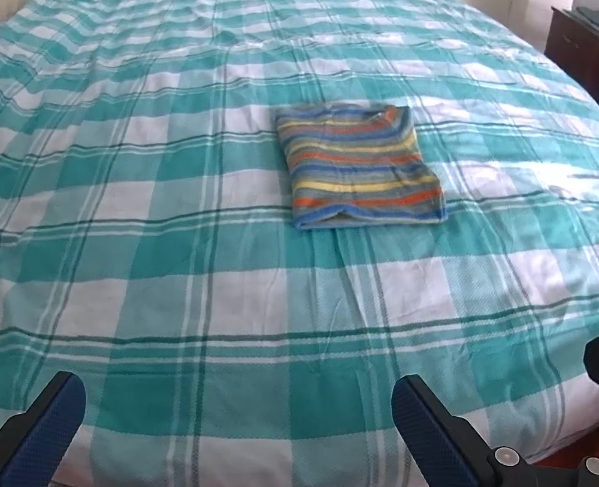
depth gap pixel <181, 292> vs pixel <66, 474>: 133 mm
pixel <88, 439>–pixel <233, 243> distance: 255 mm
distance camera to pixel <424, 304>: 354 mm
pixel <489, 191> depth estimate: 471 mm
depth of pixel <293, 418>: 282 mm
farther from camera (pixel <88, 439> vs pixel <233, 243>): pixel <233, 243>
